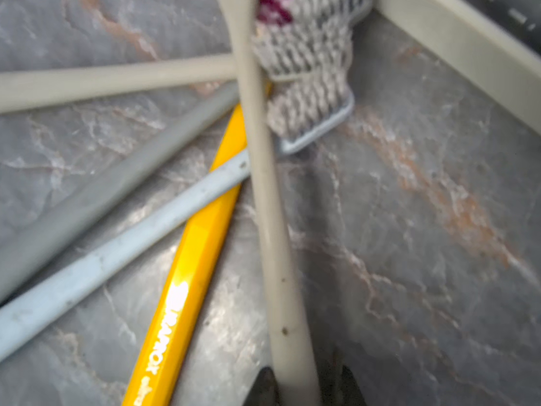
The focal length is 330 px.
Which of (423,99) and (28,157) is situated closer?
(423,99)

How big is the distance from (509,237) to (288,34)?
7.9 cm

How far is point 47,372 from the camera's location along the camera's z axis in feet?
0.39

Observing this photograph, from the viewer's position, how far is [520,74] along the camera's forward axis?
71mm

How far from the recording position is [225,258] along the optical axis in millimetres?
102

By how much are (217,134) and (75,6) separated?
62mm

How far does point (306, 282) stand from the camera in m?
0.10

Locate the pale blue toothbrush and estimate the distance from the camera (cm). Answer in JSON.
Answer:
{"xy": [58, 293], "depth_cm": 10.9}

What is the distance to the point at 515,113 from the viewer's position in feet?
0.27

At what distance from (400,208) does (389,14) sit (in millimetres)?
50

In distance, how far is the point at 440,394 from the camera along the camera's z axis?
9.0 centimetres

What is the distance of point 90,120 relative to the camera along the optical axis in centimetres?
11.1

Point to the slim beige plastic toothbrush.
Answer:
[271,221]

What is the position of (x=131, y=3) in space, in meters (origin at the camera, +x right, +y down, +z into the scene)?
(-0.043, -0.058, 0.107)

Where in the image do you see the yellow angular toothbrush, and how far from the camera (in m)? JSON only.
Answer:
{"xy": [180, 302], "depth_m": 0.098}

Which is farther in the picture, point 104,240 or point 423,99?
point 104,240

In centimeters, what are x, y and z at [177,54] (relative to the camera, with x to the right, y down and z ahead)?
(-2.8, -4.3, 10.4)

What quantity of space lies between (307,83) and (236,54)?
21 millimetres

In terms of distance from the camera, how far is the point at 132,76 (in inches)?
4.05
